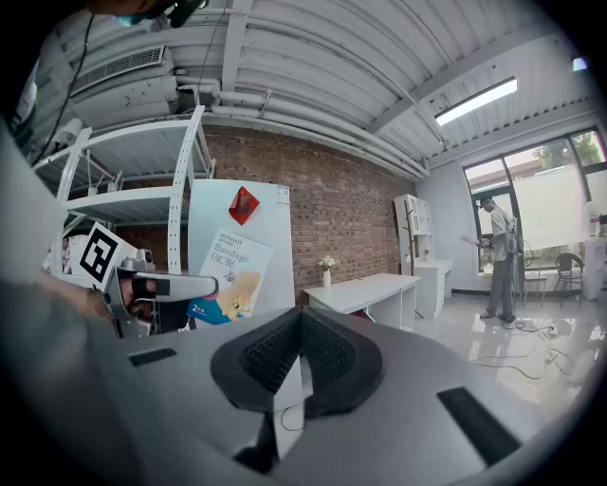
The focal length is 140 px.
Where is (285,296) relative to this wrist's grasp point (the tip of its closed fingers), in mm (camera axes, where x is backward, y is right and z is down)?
(-612, -97, 238)

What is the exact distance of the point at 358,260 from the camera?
1.735 meters

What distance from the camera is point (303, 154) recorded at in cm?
155.0

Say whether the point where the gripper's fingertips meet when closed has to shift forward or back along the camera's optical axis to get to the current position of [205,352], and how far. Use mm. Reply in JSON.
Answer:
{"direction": "back", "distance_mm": 64}

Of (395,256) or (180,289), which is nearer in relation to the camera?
(180,289)

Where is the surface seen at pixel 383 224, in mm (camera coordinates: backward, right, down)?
(-2017, 1191, -247)

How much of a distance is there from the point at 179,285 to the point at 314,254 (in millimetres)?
1378

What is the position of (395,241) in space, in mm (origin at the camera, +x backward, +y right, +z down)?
(-2129, 1488, 12)

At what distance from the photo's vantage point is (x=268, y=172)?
4.453 feet

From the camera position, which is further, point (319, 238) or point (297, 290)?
point (319, 238)

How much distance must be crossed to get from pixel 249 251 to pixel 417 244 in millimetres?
2974

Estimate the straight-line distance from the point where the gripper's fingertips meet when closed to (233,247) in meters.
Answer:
0.133

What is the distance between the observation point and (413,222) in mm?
1913

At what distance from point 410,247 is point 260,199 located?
1922 mm

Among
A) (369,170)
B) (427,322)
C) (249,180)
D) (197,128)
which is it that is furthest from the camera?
(369,170)

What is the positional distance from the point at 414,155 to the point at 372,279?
2.664 metres

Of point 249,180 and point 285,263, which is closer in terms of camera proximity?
point 285,263

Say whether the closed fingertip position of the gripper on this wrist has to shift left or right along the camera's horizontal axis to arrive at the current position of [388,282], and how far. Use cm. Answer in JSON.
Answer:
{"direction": "right", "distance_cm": 89.3}

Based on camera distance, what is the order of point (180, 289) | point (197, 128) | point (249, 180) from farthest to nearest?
point (249, 180) → point (197, 128) → point (180, 289)

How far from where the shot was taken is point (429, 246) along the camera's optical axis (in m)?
2.156

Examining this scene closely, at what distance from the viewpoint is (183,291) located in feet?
0.444

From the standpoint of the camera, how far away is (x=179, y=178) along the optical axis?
1.603 feet

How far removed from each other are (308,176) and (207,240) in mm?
1304

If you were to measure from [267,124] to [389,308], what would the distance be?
7.913ft

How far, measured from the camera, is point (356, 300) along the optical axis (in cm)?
100.2

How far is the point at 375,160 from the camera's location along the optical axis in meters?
2.061

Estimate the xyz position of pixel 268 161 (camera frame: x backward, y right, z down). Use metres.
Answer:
(-1.366, -0.375, -0.821)
